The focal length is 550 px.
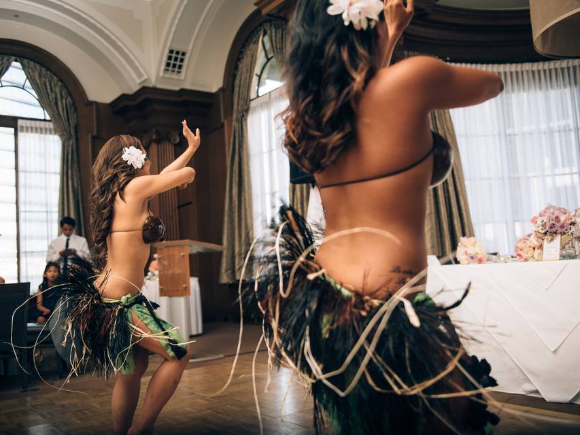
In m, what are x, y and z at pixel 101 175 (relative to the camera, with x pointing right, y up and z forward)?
(-0.89, 0.20, 2.62)

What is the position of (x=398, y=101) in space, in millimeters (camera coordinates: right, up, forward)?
(233, 250, 1190)

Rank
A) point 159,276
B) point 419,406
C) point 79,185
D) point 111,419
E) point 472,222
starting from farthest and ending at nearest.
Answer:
point 79,185 → point 472,222 → point 159,276 → point 111,419 → point 419,406

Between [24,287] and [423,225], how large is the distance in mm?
4206

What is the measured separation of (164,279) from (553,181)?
4847 mm

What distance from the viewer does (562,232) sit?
3.11m

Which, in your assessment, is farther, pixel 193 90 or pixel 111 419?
pixel 193 90

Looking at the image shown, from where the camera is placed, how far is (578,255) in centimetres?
307

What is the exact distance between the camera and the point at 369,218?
4.09ft

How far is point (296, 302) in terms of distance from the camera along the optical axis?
1277 mm

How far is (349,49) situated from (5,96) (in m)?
8.22

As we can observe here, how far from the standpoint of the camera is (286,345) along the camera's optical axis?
1292 millimetres

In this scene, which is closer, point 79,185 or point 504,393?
point 504,393

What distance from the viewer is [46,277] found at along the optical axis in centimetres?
591

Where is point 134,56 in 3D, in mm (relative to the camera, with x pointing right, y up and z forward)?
(-2317, 2403, 8228)

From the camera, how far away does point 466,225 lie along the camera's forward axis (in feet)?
21.3

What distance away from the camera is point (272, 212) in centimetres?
152

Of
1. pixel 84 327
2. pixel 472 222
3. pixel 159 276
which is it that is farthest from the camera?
pixel 472 222

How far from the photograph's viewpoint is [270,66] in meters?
7.93

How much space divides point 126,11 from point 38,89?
1750 millimetres

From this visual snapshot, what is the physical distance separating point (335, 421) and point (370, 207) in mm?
499

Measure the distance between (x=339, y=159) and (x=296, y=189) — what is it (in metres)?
5.71
